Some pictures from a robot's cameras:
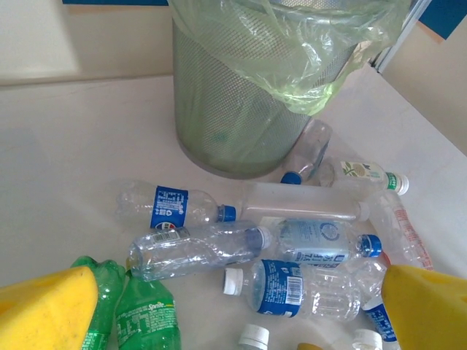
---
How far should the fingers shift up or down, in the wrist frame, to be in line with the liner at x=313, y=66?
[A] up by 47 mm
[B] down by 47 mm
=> [A]
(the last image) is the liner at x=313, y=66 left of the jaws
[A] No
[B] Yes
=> [A]
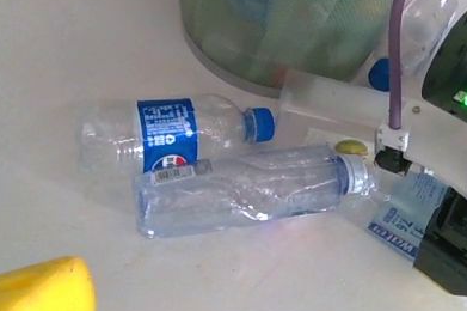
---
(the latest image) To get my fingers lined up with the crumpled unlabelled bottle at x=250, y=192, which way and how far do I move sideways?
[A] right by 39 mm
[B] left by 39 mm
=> [B]
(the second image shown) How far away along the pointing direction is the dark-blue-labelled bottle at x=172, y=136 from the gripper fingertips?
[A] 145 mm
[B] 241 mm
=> [B]
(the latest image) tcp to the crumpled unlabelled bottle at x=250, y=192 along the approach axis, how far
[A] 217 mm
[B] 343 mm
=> [A]
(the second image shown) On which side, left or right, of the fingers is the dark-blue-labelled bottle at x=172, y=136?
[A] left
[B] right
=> [A]
